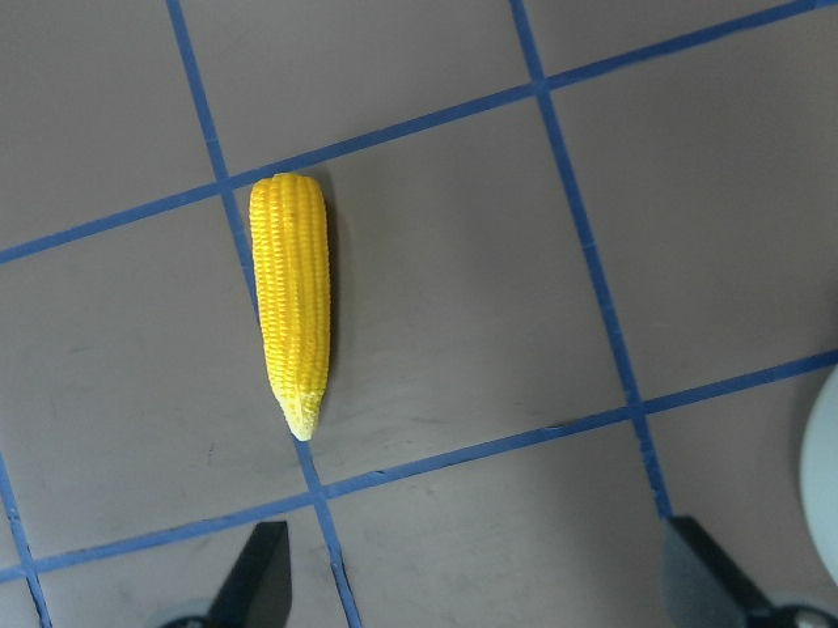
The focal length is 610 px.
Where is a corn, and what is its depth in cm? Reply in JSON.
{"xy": [286, 202], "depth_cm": 39.7}
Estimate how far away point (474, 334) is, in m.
0.435
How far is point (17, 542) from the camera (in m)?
0.471
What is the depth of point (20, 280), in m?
0.462
